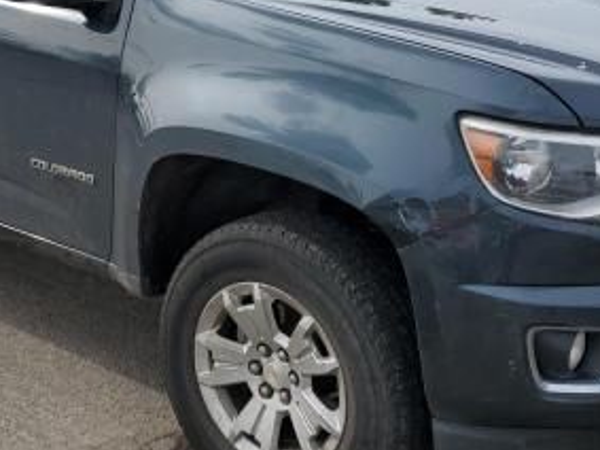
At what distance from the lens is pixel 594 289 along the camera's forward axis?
2527mm

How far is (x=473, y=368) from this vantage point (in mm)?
2589

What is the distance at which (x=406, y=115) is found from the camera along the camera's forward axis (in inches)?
103

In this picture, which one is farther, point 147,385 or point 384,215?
point 147,385

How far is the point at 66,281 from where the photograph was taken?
15.5 ft

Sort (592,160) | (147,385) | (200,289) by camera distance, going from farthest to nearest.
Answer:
(147,385)
(200,289)
(592,160)

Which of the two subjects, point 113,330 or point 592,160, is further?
point 113,330

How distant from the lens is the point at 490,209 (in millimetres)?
2505

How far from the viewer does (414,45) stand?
8.88 feet

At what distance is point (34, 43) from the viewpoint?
133 inches

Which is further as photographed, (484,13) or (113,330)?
(113,330)

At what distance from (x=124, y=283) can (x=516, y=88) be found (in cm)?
139

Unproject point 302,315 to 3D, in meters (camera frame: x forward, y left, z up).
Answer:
(2.86, 0.00, -0.23)

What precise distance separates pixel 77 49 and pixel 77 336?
4.34 ft

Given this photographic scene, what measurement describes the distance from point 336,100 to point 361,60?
12cm

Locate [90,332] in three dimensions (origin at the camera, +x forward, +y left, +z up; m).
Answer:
(4.23, 0.80, -0.40)

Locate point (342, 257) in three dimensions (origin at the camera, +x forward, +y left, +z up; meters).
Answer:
(2.74, -0.10, -0.08)

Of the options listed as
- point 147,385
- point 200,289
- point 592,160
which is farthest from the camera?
point 147,385

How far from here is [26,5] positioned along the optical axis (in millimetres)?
3405

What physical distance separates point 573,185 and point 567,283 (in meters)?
0.22

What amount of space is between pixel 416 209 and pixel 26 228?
154cm

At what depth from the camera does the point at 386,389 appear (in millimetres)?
2699

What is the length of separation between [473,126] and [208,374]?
1033 mm
